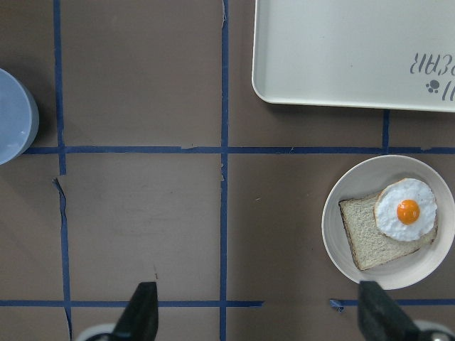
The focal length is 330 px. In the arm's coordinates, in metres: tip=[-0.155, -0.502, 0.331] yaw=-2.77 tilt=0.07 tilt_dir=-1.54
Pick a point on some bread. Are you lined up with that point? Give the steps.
Bread: pixel (373, 249)
Going straight down, the gripper lands at: (234, 200)
Error right in the image ~ 0.204 m
Error up in the image ~ -0.075 m
Image right, in the arm's axes = (cos(yaw), sin(yaw)) = (cos(-2.77), sin(-2.77)) = (-0.932, -0.363)
Image up, in the arm's axes = (-sin(yaw), cos(yaw)) = (0.363, -0.932)
Move = error right * image right + error up * image up = 0.204 * (-0.932, -0.363) + (-0.075) * (0.363, -0.932) = (-0.217, -0.004) m
New position = tip + move = (-0.155, -0.502) + (-0.217, -0.004) = (-0.372, -0.506) m
Length of the move = sqrt((-0.217)**2 + (-0.004)**2) = 0.217 m
Lined up (within 0.02 m)? 0.217 >= 0.02, so no
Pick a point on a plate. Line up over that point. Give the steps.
Plate: pixel (372, 175)
Going straight down, the gripper lands at: (234, 200)
Error right in the image ~ 0.204 m
Error up in the image ~ 0.032 m
Image right, in the arm's axes = (cos(yaw), sin(yaw)) = (cos(-2.77), sin(-2.77)) = (-0.932, -0.363)
Image up, in the arm's axes = (-sin(yaw), cos(yaw)) = (0.363, -0.932)
Move = error right * image right + error up * image up = 0.204 * (-0.932, -0.363) + 0.032 * (0.363, -0.932) = (-0.179, -0.104) m
New position = tip + move = (-0.155, -0.502) + (-0.179, -0.104) = (-0.334, -0.606) m
Length of the move = sqrt((-0.179)**2 + (-0.104)**2) = 0.207 m
Lined up to begin with (within 0.02 m)? 0.207 >= 0.02, so no
